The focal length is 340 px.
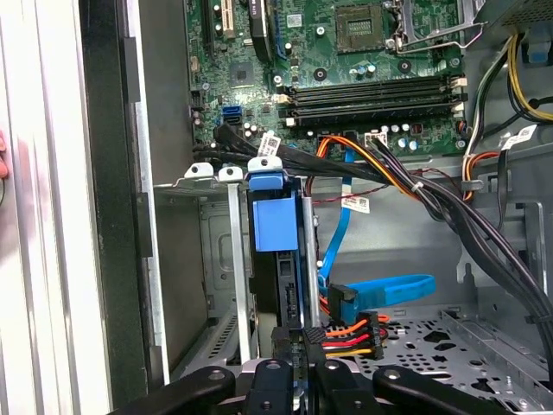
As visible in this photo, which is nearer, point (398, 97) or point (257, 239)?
point (257, 239)

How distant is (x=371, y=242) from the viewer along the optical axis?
0.33 meters

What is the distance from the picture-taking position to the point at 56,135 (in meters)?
0.35

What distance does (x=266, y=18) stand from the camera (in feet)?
0.81

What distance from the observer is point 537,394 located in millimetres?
182

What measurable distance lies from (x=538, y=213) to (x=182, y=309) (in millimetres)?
249

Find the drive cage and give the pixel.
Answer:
[231,259]

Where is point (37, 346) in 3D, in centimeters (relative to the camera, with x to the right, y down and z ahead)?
(-24.8, 14.1, 35.5)

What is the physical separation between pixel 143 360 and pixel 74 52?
329 millimetres

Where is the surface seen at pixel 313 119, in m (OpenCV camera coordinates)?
(0.033, -0.078, 0.293)

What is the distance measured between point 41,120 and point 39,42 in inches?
3.14

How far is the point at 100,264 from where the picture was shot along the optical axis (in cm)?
16.4

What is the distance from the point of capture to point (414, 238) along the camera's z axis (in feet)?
1.06

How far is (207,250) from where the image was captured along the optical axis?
1.096 feet

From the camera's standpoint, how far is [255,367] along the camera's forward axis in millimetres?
115

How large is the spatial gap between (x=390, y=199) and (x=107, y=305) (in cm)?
25.5

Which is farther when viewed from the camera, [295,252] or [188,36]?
[188,36]

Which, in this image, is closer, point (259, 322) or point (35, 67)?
point (259, 322)
